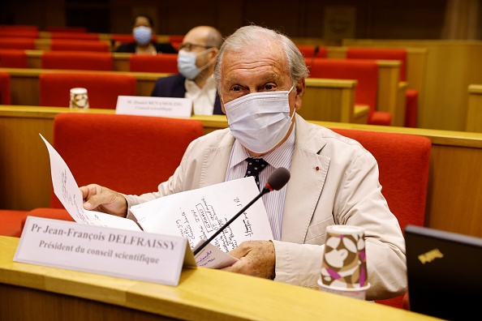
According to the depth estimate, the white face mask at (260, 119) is 1.79 m from the camera.
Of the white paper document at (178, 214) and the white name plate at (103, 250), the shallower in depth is the white name plate.
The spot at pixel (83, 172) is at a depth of 2.28 m.
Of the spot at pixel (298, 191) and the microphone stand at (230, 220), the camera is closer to the microphone stand at (230, 220).
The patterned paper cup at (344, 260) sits 1.25 m from the camera.
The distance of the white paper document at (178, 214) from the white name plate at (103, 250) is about 0.43 m.
